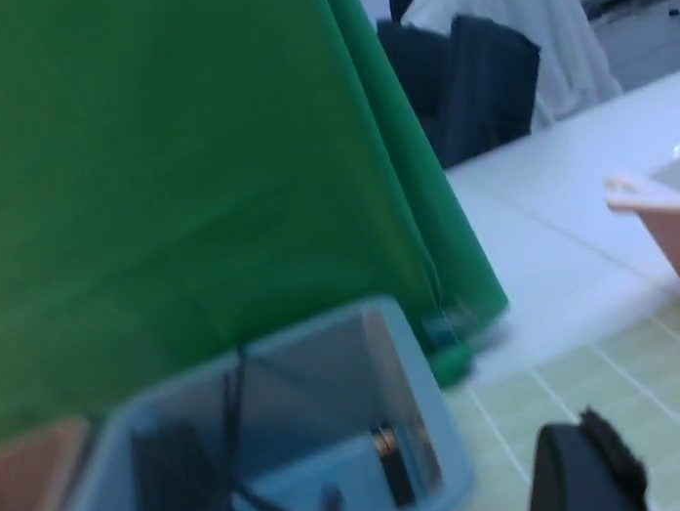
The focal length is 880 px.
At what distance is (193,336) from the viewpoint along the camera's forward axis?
58.6 centimetres

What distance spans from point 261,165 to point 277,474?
0.196 metres

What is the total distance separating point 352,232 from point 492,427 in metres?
0.153

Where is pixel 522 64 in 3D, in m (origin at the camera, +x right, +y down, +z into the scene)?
(0.209, -0.218, 1.015)

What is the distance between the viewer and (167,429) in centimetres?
53.7

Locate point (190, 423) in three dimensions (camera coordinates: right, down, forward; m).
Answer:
(-0.091, 0.103, 0.542)

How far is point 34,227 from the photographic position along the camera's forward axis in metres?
0.551

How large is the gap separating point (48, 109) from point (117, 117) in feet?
0.132

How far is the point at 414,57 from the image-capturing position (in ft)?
3.348

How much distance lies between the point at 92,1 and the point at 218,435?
0.270 metres

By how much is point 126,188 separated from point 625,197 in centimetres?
30.5

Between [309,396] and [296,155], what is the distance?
0.152m

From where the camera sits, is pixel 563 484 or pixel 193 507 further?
pixel 193 507

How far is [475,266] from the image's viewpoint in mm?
604

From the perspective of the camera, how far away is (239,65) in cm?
53.9

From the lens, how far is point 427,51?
3.347 feet

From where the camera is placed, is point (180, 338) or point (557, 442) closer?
point (557, 442)

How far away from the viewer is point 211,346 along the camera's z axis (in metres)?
0.589

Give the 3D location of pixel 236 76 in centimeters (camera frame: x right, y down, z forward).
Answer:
(-6.3, -10.9, 54.0)

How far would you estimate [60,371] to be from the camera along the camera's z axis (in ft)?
1.902

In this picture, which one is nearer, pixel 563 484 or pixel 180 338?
pixel 563 484
